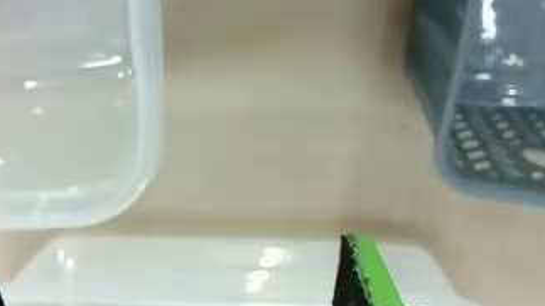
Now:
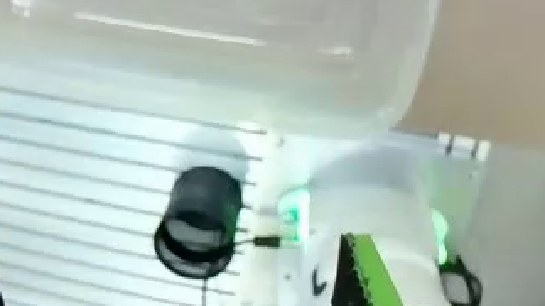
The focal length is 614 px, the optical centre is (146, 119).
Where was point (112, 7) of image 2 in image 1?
out of view
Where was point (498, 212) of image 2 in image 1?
hidden
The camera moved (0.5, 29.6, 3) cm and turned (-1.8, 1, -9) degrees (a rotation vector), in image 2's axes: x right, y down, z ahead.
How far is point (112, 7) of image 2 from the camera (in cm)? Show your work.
Match in image 1: out of view, so can't triangulate
Estimated depth ≈ 46.7 cm
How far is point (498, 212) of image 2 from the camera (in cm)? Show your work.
Match in image 1: hidden, so can't triangulate
Estimated depth ≈ 135.9 cm
